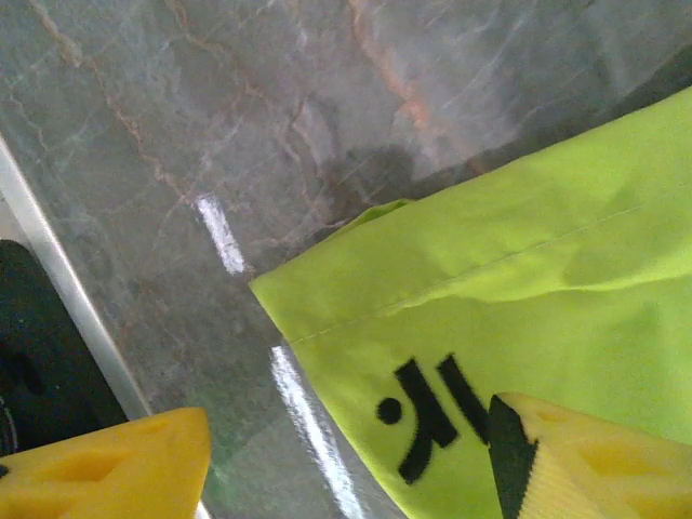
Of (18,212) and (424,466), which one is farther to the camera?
(18,212)

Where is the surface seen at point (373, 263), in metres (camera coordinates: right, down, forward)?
(0.009, 0.001, 0.113)

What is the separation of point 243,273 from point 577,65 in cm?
11.8

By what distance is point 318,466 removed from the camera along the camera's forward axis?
0.15 metres

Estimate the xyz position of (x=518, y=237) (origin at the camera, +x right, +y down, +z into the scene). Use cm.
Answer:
(4.6, -0.6, 11.0)

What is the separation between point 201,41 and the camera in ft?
0.42

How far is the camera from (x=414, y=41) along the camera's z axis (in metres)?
0.12

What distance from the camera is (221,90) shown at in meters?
0.13

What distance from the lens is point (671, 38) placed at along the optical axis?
119mm

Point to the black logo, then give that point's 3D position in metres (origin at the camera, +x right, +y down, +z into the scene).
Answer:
(431, 415), at (0.024, 0.040, 0.111)

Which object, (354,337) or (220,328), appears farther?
(220,328)

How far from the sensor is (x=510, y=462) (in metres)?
0.08

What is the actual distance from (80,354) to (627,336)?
168mm

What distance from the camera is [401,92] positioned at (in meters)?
0.13

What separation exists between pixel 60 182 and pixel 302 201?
0.262ft

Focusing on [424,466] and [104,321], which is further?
[104,321]

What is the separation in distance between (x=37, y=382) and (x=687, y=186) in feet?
0.67

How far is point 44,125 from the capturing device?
13.5cm
